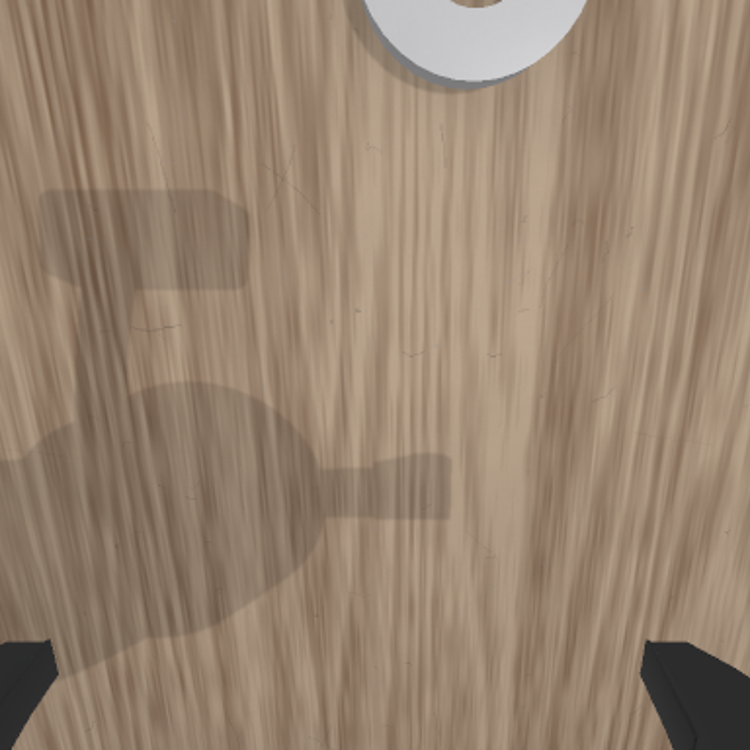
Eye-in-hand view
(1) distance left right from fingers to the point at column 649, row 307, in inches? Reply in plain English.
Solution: The arm's lateral step to align the jaws with the point at column 649, row 307 is 4.0 inches to the right.
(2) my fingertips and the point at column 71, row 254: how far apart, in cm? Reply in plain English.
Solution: Distance from the claw tips to the point at column 71, row 254 is estimated at 17.6 centimeters.
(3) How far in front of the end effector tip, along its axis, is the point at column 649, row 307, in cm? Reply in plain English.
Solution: Ignoring sideways offset, the point at column 649, row 307 is ahead of the fingertips along the tool axis by 13.2 centimeters.
